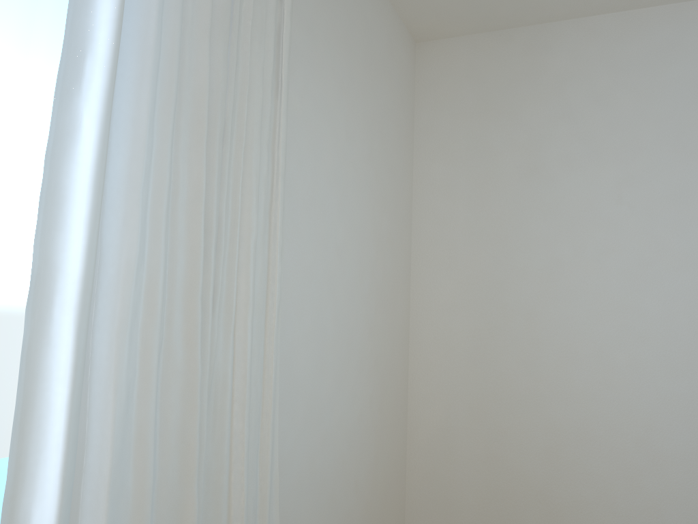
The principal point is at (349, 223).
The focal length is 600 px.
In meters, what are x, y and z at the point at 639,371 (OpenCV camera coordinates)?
(1.19, 0.61, 2.48)

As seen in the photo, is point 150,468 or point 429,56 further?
point 429,56

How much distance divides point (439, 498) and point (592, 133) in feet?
5.82

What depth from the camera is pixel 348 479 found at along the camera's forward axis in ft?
7.08

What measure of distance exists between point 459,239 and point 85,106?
6.87ft

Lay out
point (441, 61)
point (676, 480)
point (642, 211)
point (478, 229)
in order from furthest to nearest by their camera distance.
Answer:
point (441, 61) > point (478, 229) > point (642, 211) > point (676, 480)

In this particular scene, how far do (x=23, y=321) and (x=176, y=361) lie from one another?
28 cm

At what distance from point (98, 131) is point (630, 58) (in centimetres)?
246

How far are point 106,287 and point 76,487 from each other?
1.07 feet

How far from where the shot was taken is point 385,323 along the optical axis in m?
2.57

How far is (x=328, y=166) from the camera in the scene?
2086 mm

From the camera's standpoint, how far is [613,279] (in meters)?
2.58

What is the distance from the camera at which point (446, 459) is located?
8.89 feet

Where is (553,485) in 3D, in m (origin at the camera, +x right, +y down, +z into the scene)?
(0.86, 1.09, 2.53)

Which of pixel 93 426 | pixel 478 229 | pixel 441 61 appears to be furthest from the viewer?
pixel 441 61

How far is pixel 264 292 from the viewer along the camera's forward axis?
1539mm

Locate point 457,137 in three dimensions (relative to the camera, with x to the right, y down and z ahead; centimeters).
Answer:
(53, -42, 297)

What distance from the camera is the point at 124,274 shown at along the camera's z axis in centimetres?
105

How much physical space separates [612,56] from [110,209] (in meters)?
2.44

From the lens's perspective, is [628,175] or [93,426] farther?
[628,175]

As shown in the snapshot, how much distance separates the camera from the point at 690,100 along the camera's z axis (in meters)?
2.59

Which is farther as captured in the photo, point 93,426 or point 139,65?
point 139,65

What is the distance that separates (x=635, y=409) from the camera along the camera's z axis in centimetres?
246
